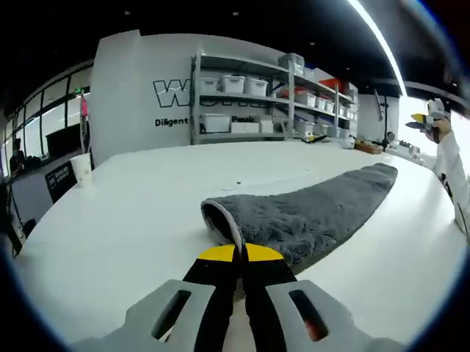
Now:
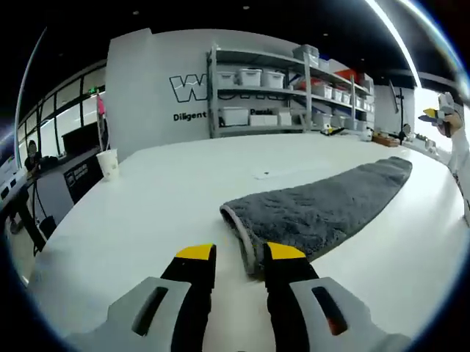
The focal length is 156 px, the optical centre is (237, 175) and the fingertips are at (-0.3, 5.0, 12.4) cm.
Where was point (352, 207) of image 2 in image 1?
[339, 215]
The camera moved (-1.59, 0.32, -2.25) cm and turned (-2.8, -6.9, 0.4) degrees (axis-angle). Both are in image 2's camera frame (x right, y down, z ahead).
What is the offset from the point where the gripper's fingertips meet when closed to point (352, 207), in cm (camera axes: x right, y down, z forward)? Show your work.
In image 1: (339, 215)
Lens distortion: too large to triangulate
Depth ≈ 17.4 cm
Right of the camera ≈ 16.2 cm
Down from the camera ≈ 4.6 cm
Offset = (right, down, depth) − fingertips = (16.2, 4.6, 17.4) − (-0.3, 5.0, 12.4) = (16.5, -0.4, 5.0) cm
Between the fingers? no
